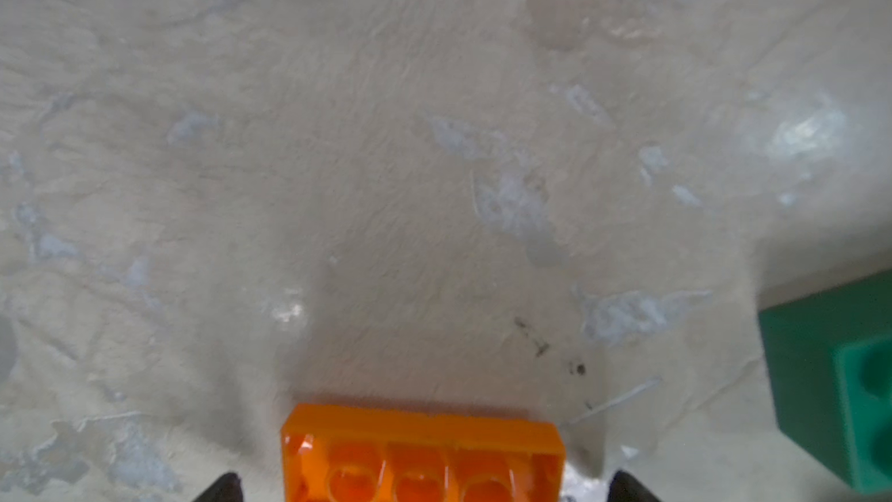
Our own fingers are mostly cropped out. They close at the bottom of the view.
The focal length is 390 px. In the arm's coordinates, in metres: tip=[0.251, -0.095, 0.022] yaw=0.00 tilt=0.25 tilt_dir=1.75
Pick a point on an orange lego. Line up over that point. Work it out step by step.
Orange lego: at (397, 483)
Going straight down, the gripper lands at: (420, 492)
Offset right in the picture ~ -0.006 m
Offset up in the picture ~ 0.003 m
Picture right, in the arm's axes = (cos(yaw), sin(yaw)) = (cos(0.00), sin(0.00)) = (1.000, 0.000)
Picture up, in the arm's axes = (-sin(yaw), cos(yaw)) = (0.000, 1.000)
Move = offset right * picture right + offset up * picture up = -0.006 * (1.000, 0.000) + 0.003 * (0.000, 1.000) = (-0.006, 0.003) m
Goal = tip + move = (0.251, -0.095) + (-0.006, 0.003) = (0.245, -0.092) m
Length of the move = sqrt((-0.006)**2 + 0.003**2) = 0.007 m
Lined up already (within 0.02 m)? 0.007 < 0.02, so yes
